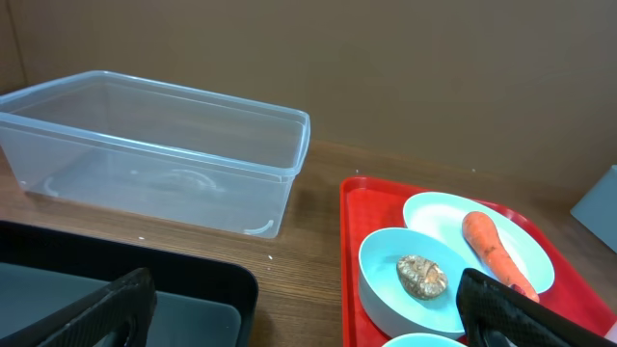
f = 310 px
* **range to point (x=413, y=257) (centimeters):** 32.6
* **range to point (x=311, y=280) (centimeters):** 31.8
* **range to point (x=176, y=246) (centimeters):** 32.2
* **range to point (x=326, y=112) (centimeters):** 59.8
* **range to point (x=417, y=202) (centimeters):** 46.3
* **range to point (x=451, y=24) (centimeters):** 51.3
